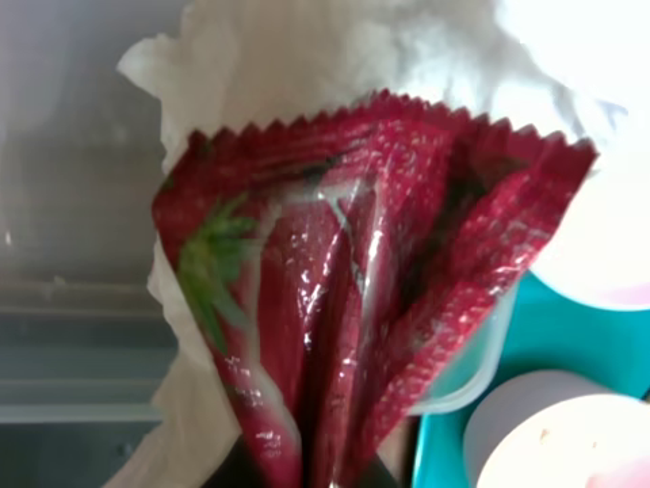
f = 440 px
Relative to the camera, the surface at <363, 301> sits at a depth of 78mm.
Seen from the camera, the surface at <531, 289> lies at a depth of 271mm.
Seen from the camera, the surface at <347, 319> lies at a depth of 76mm.
In the comparison between the surface at <285, 163> and the surface at <550, 52>, the closer to the camera is the surface at <285, 163>.
Out of the surface at <64, 418> and the surface at <45, 296>, the one further from the camera is the surface at <45, 296>.
